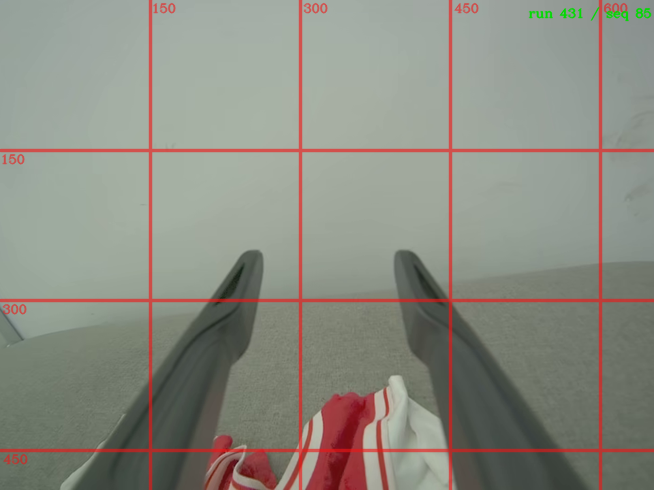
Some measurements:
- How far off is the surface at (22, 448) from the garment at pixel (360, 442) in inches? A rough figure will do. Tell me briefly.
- About 14 in, straight-line.
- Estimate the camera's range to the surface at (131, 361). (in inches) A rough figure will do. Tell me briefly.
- Looks like 17 in.
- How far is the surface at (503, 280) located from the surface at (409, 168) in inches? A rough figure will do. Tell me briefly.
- Best guess: 9 in.
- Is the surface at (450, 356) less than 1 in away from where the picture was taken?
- no
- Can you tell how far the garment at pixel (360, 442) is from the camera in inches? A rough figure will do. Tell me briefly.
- Close to 9 in.
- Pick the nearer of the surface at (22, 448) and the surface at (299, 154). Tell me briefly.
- The surface at (22, 448) is the nearer one.
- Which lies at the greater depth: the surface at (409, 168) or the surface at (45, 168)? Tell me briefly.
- I'd go with the surface at (45, 168).
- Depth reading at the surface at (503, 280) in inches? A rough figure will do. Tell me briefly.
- Estimated at 17 in.
